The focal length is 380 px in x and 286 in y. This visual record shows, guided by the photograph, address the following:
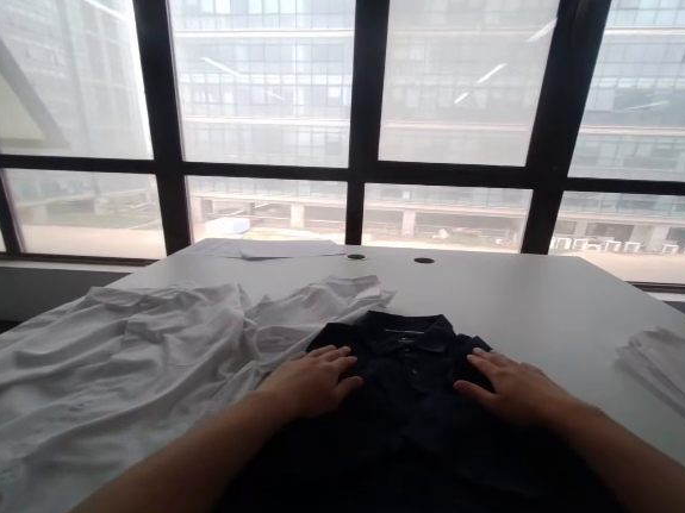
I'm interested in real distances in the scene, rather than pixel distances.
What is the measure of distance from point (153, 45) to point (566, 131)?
1695 millimetres

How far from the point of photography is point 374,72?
1389mm

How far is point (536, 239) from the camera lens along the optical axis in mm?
1702

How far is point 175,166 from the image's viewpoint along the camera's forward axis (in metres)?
1.668

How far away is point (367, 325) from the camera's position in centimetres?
63.3

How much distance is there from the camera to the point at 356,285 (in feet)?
2.712

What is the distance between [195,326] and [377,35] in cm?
148.7

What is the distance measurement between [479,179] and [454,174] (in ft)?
0.357

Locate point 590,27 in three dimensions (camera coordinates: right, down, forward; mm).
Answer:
(939, -1158, 1291)

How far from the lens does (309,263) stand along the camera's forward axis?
3.632 ft

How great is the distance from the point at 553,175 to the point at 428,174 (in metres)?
0.542

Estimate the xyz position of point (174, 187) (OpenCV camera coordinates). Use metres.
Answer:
(-0.759, -0.419, 1.761)

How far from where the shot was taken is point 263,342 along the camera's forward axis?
59.0cm

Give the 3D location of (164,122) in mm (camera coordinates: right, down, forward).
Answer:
(-727, -734, 1562)

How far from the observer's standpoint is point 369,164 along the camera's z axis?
149.4 centimetres

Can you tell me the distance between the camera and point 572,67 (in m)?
1.330
